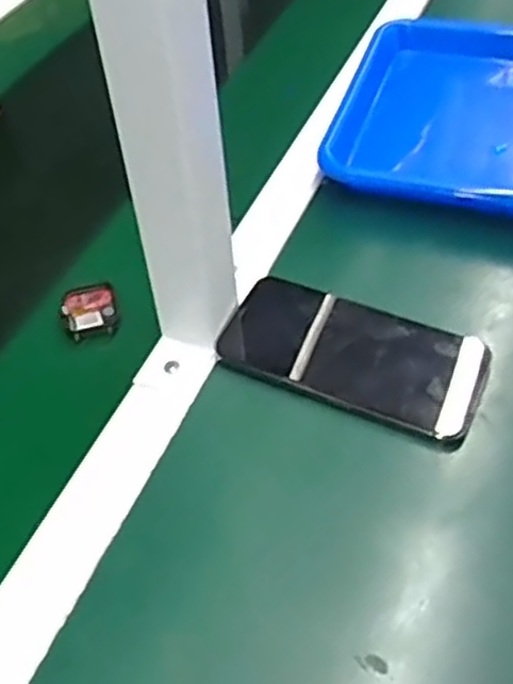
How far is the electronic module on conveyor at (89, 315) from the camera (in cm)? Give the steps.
Endpoints: (60, 317), (116, 304)
Physical span: about 4.0 cm
Span in the image = sqrt((116 - 60)^2 + (317 - 304)^2) = 57 px
Focal length: about 790 px
Distance from the camera = focal length * physical span / span in the image = 790 * 4.0 / 57 = 55.4 cm
